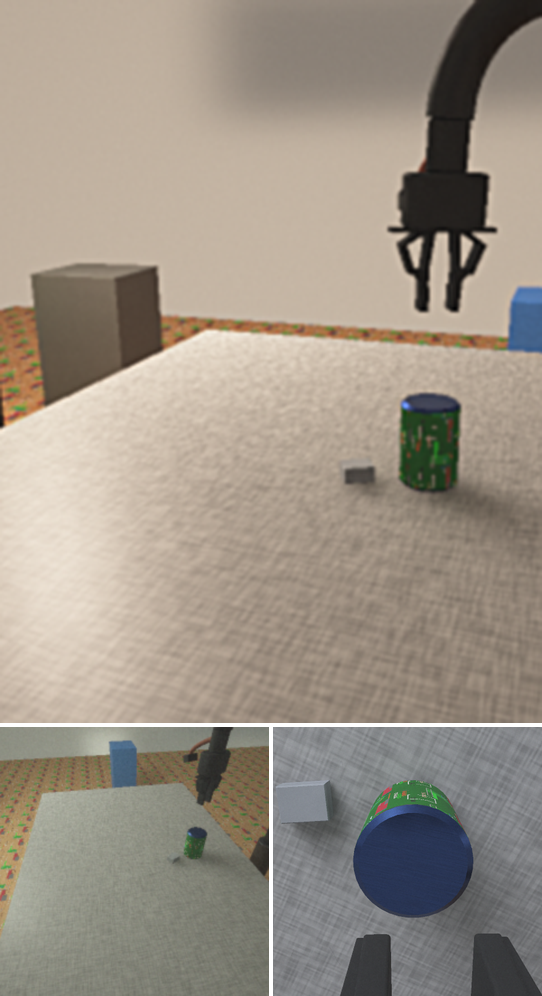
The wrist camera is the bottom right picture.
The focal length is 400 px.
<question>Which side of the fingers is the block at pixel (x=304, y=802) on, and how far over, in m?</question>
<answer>Roughly 0.087 meters left for the block at pixel (x=304, y=802).</answer>
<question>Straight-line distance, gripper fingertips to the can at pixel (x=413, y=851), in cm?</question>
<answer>Estimated at 11.5 centimeters.</answer>
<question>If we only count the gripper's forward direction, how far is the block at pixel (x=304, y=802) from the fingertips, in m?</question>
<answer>Looks like 0.205 meters.</answer>
